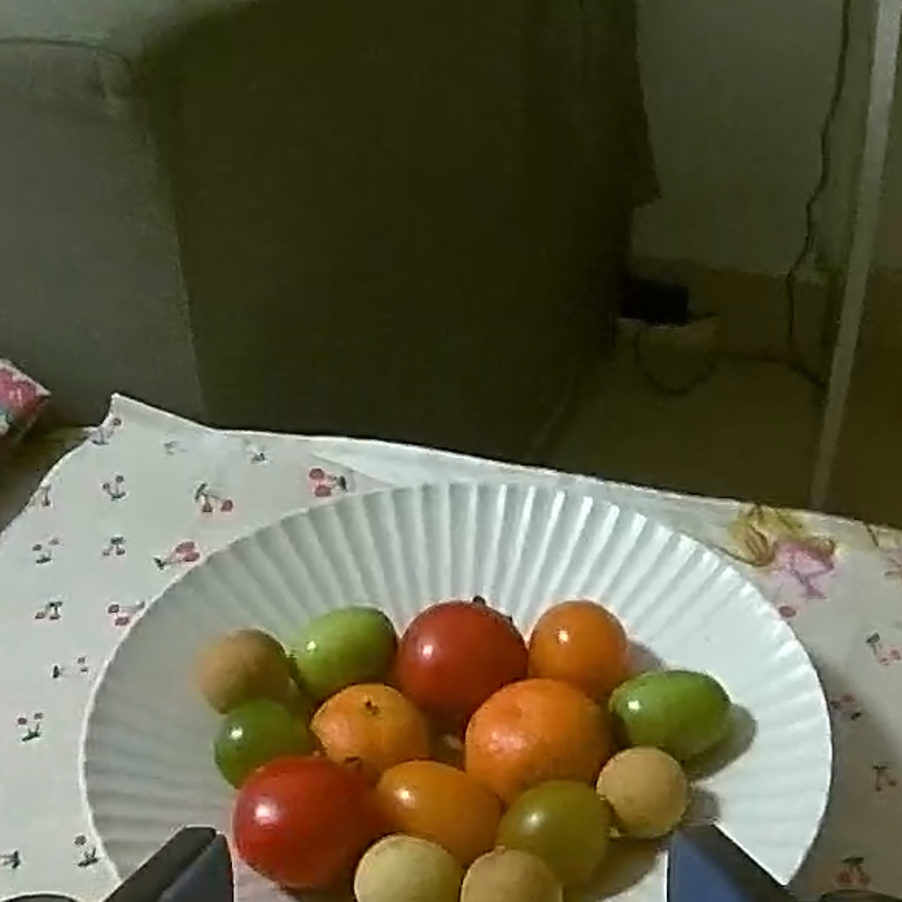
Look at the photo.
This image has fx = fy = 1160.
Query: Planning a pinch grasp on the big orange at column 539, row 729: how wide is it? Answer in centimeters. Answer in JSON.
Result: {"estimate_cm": 4.1}
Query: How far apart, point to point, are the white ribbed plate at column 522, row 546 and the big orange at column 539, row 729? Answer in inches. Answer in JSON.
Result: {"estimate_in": 3.6}
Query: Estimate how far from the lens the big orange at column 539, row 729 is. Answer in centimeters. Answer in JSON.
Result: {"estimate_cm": 31.3}
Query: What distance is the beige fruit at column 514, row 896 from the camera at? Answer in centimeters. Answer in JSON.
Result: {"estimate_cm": 27.2}
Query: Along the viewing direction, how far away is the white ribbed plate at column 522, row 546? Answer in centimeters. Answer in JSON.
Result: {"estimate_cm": 38.9}
